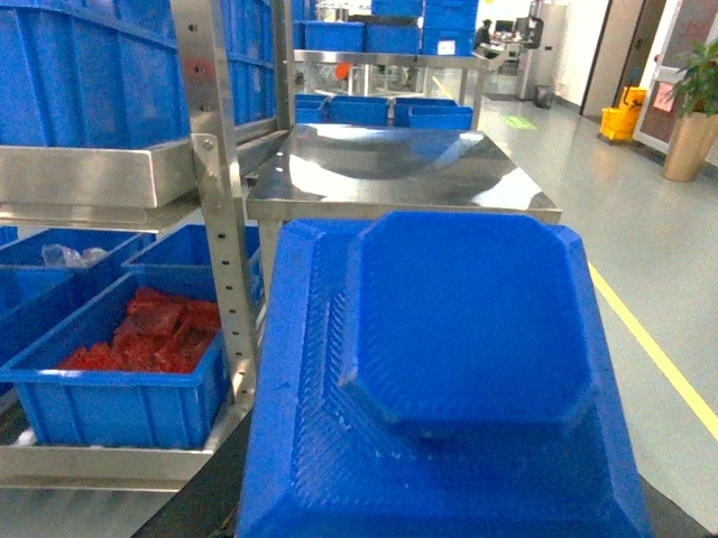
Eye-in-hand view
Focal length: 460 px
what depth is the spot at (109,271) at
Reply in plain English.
The camera sees the spot at (109,271) at a depth of 1316 mm.

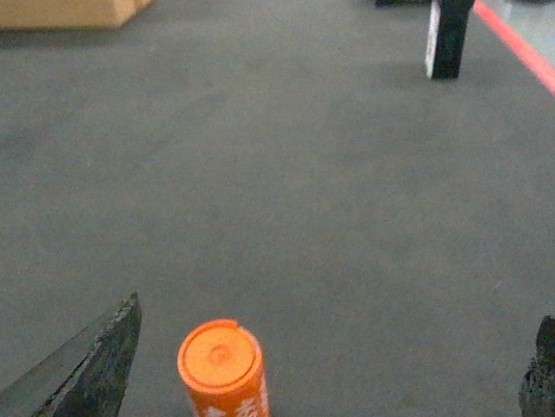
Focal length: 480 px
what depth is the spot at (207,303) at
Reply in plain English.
The camera sees the spot at (207,303) at a depth of 392 mm.

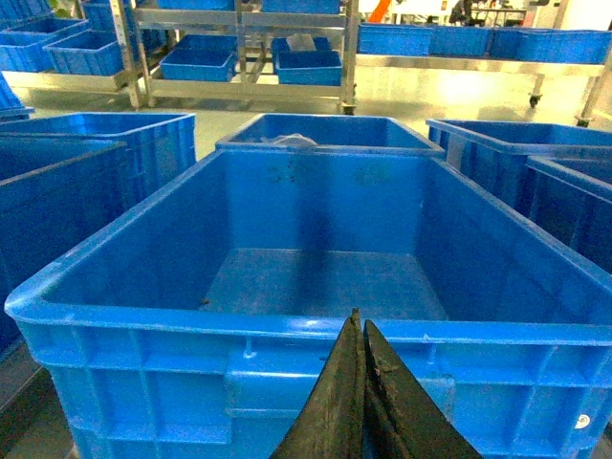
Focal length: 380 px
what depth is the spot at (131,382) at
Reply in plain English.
The camera sees the spot at (131,382) at a depth of 188 mm.

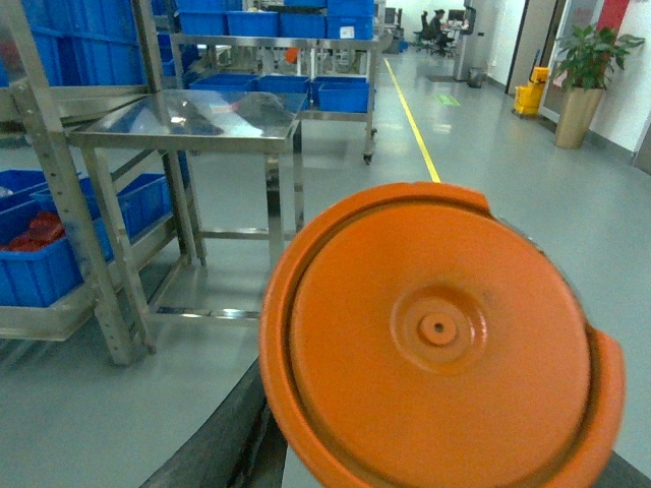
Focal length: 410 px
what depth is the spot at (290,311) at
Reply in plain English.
The camera sees the spot at (290,311) at a depth of 68 mm.

